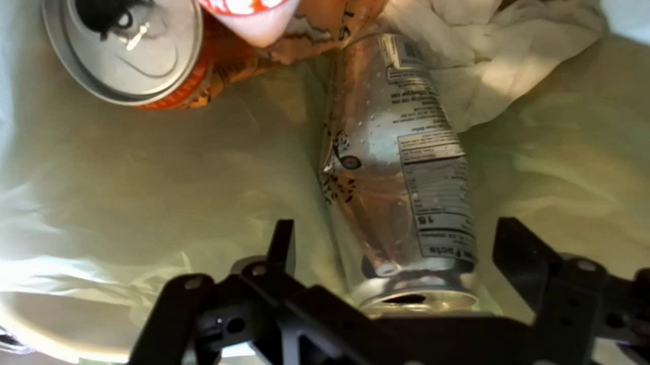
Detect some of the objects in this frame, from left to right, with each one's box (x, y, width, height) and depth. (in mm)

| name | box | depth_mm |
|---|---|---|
| white plastic bag | [0, 0, 342, 323] | 141 |
| crushed silver can | [43, 0, 174, 110] | 129 |
| crushed silver can | [320, 34, 157, 283] | 176 |
| white crumpled tissue | [380, 0, 226, 132] | 221 |
| white plastic bag | [461, 34, 189, 287] | 196 |

